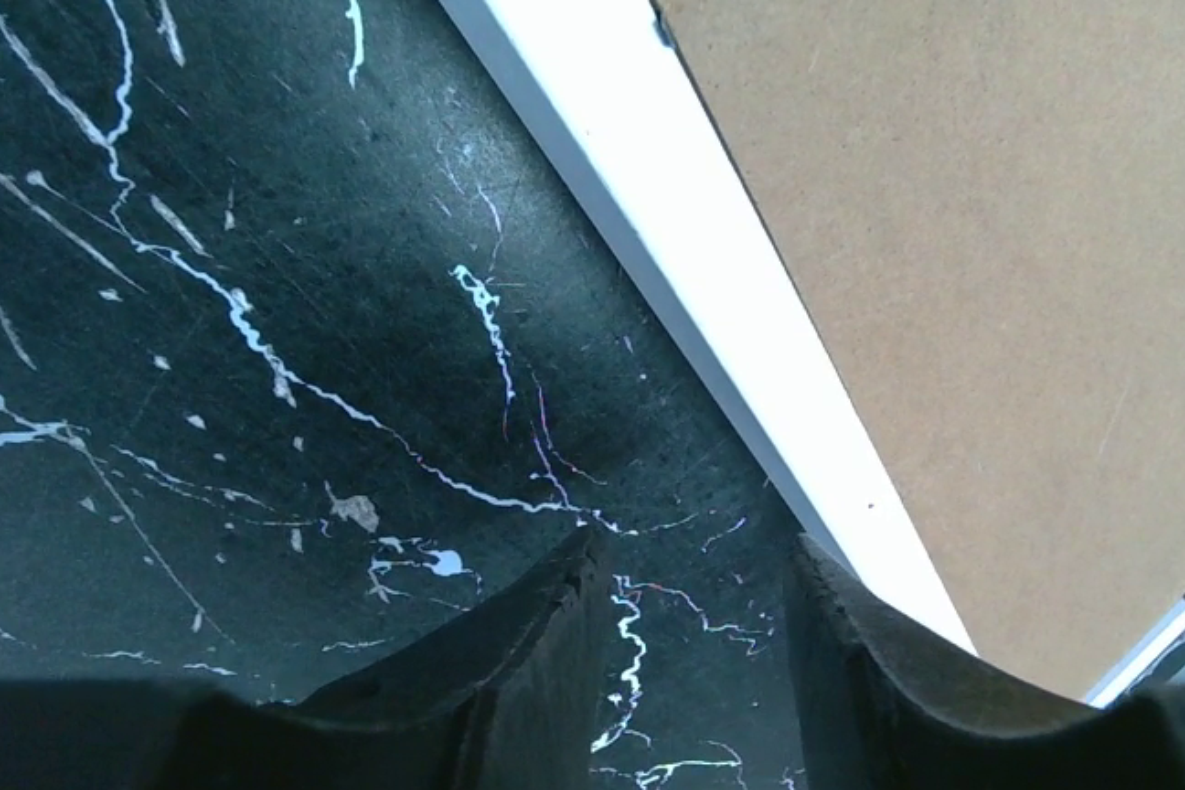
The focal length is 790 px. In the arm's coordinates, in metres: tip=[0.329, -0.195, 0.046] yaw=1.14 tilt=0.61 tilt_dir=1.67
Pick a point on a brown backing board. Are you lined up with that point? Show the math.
Brown backing board: pixel (1127, 211)
Where the gripper would land if lowered vertically: (629, 470)
Gap right in the image ≈ 0.116 m
Gap up in the image ≈ 0.044 m
Image right, in the arm's axes = (cos(yaw), sin(yaw)) = (cos(1.14), sin(1.14)) = (0.418, 0.909)
Image up, in the arm's axes = (-sin(yaw), cos(yaw)) = (-0.909, 0.418)
Move = gap right × image right + gap up × image up = 0.116 × (0.418, 0.909) + 0.044 × (-0.909, 0.418) = (0.008, 0.124) m
Goal = tip + move = (0.329, -0.195) + (0.008, 0.124) = (0.337, -0.071) m
Distance to move = √(0.008² + 0.124²) = 0.124 m
Lined up (within 0.02 m)? 0.124 ≥ 0.02, so no
